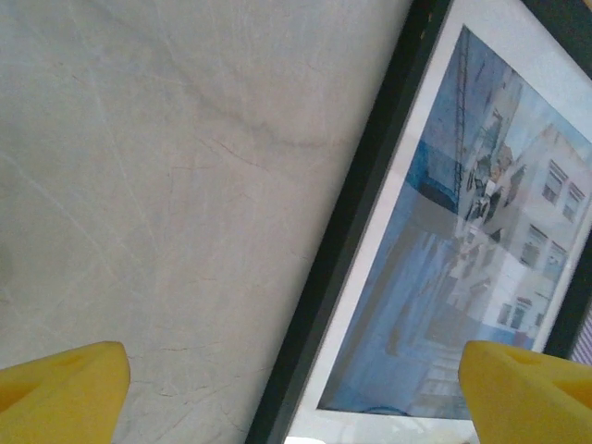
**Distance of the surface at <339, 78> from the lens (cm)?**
Depth: 20.2 cm.

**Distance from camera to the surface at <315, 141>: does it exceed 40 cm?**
No.

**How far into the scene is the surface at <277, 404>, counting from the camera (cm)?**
Somewhere near 23.7 cm.

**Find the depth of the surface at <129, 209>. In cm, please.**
11.9 cm or so.

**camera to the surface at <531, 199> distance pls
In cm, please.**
31.3 cm from the camera.

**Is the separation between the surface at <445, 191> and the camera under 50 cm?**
Yes.

